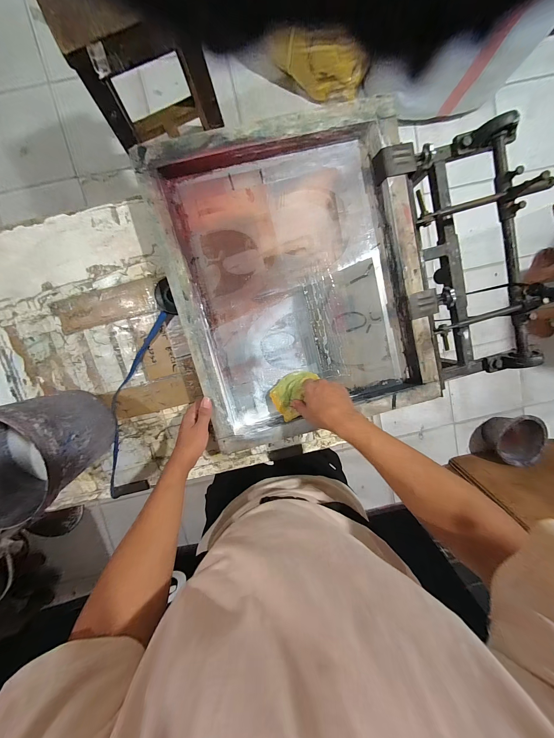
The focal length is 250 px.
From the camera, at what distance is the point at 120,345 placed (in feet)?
1.768

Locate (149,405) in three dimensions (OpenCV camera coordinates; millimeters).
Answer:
(-284, 82, 561)

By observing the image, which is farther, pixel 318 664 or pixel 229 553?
pixel 229 553

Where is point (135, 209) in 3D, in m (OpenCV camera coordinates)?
(-0.281, -0.317, 0.502)

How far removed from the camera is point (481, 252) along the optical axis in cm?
121.9

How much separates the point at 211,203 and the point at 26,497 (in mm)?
644

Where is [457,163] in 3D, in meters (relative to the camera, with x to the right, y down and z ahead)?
(0.932, -1.063, 1.306)

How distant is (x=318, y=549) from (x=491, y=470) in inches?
63.63

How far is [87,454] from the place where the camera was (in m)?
0.466

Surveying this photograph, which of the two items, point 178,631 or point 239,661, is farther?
point 178,631

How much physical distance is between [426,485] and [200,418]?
15.08 inches

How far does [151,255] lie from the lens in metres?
0.518

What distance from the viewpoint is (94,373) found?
0.546 meters

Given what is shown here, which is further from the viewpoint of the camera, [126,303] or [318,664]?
[126,303]

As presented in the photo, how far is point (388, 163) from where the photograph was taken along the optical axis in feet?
1.502

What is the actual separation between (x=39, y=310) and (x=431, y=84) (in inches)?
64.19

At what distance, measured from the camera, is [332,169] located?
0.495 m

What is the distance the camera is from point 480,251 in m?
1.224

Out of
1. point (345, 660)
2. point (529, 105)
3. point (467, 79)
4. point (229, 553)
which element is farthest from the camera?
point (529, 105)

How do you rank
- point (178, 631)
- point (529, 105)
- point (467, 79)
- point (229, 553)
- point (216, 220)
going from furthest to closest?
point (529, 105), point (467, 79), point (216, 220), point (229, 553), point (178, 631)

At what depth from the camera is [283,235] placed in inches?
20.03

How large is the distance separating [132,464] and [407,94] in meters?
1.709

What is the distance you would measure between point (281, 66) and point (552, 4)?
3.206ft
